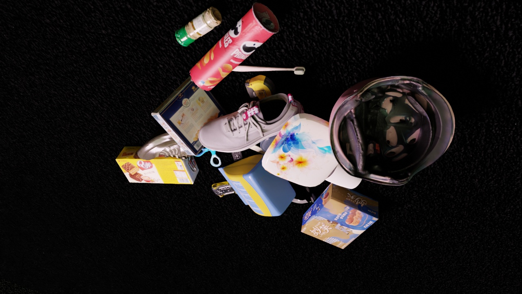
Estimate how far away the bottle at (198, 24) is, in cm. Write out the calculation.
Opposite edges: (177, 41), (219, 12)
Actual size parallel to the image plane: about 11.2 cm
Apparent size = sqrt((219 - 177)^2 + (41 - 12)^2) = 51 px
Focal length: about 370 px
Depth = focal length * actual size / apparent size = 370 * 11.2 / 51 = 81.3 cm
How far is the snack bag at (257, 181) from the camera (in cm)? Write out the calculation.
Opposite edges: (233, 162), (284, 211)
Actual size parallel to the image plane: about 20.3 cm
Apparent size = sqrt((284 - 233)^2 + (211 - 162)^2) = 71 px
Depth = focal length * actual size / apparent size = 370 * 20.3 / 71 = 105.8 cm
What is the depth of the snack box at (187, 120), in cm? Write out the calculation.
Opposite edges: (159, 105), (201, 149)
Actual size parallel to the image plane: about 15.2 cm
Apparent size = sqrt((201 - 159)^2 + (149 - 105)^2) = 61 px
Depth = focal length * actual size / apparent size = 370 * 15.2 / 61 = 92.2 cm
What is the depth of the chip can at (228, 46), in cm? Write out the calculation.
Opposite edges: (271, 11), (198, 87)
Actual size parallel to the image plane: about 23.1 cm
Apparent size = sqrt((271 - 198)^2 + (87 - 11)^2) = 105 px
Depth = focal length * actual size / apparent size = 370 * 23.1 / 105 = 81.4 cm
